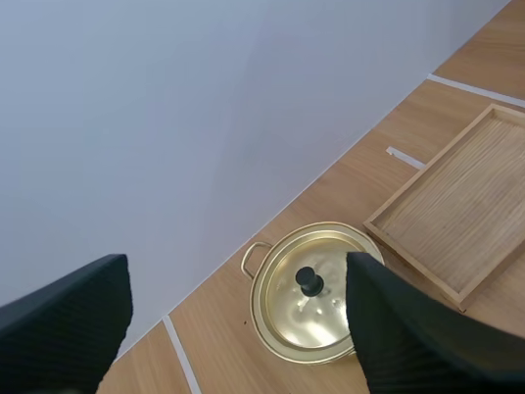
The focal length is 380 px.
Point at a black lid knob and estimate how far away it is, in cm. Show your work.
Position in the image: (311, 282)
Opposite edges: (298, 270), (319, 292)
Size in the image = √((319 - 298)² + (292 - 270)²) = 30 px
Real size ≈ 3.4 cm
Depth = focal length × real size / size in the image = 380 × 3.4 / 30 = 43.1 cm
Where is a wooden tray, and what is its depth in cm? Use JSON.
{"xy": [472, 211], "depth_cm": 47.6}
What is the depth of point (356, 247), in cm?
45.2
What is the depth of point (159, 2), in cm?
40.8
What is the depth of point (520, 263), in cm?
42.0
